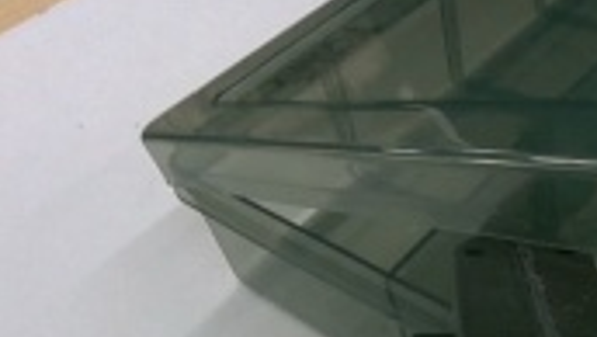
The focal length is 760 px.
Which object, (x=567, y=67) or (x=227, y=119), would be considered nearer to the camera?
(x=227, y=119)

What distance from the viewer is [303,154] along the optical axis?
0.136 meters

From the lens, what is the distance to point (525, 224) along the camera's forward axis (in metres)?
0.099

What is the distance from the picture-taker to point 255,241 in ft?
0.555

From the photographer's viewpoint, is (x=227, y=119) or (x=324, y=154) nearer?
(x=324, y=154)

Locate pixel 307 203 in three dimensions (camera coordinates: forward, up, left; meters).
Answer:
(0.144, -0.007, -0.002)

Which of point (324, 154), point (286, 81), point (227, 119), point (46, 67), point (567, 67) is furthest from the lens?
point (46, 67)

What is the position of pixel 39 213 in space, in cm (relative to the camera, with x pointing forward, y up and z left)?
(24.7, -1.4, 7.6)

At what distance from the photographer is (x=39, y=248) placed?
9.22 inches

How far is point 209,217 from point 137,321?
0.149ft

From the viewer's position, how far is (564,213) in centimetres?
9.1

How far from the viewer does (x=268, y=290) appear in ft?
0.614

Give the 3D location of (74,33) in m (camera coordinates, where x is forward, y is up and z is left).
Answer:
(0.333, 0.053, 0.087)

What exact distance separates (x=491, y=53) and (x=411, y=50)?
3.8cm

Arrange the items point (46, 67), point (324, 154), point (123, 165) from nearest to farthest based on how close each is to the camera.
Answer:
1. point (324, 154)
2. point (123, 165)
3. point (46, 67)

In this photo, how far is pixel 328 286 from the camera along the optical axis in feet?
0.484

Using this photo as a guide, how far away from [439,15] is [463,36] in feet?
0.048

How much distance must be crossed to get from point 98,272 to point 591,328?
166 mm

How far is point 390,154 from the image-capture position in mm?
115

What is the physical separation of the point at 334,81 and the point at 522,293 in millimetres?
124

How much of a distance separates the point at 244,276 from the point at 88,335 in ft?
0.140

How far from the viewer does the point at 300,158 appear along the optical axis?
0.450 feet
